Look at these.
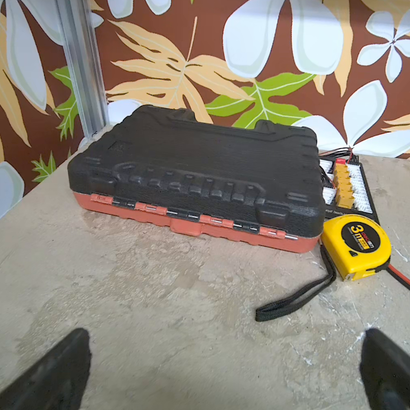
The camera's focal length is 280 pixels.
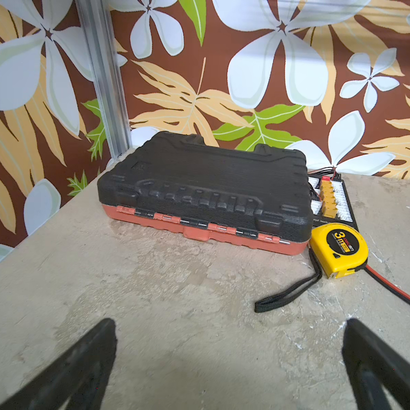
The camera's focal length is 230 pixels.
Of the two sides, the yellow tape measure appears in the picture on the right.
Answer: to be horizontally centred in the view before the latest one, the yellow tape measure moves left.
